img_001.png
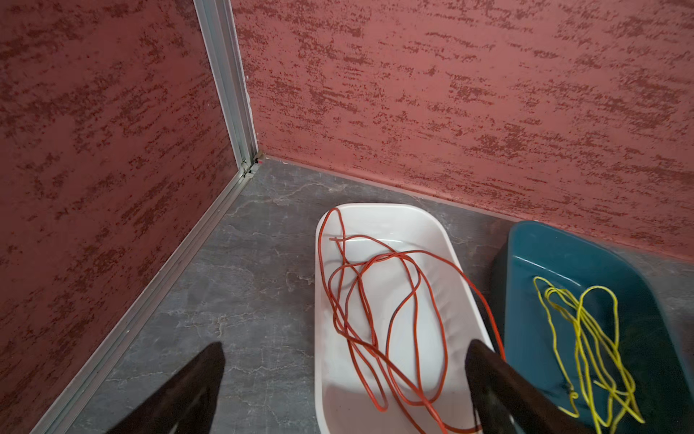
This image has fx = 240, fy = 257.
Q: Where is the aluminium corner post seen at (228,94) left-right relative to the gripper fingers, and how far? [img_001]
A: Left 18.2 cm.
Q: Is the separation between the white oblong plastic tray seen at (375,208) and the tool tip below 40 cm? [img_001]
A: Yes.
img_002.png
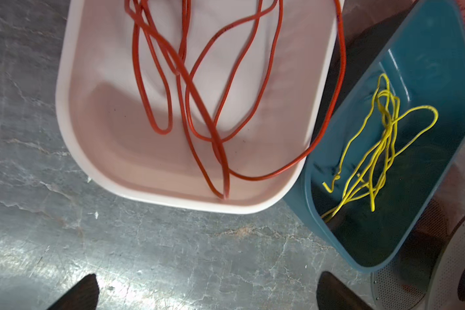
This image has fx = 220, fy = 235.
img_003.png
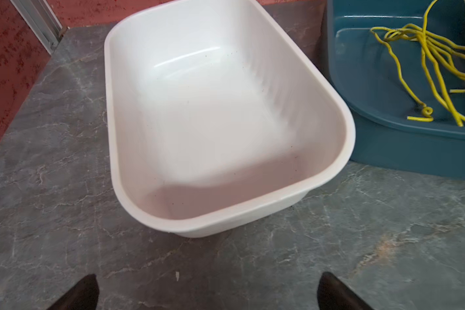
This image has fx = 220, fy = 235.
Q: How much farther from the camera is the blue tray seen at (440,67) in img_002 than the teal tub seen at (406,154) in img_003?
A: 9.3 cm.
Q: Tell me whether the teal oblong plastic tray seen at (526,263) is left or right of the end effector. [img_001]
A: Right.
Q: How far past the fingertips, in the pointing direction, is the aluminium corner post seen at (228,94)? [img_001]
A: 37.7 cm.
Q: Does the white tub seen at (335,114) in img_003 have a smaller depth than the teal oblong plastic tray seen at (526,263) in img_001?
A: Yes.
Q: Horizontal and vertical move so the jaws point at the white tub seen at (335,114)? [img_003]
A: Right 9.0 cm and up 4.5 cm.
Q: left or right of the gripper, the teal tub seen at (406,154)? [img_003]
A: Right.
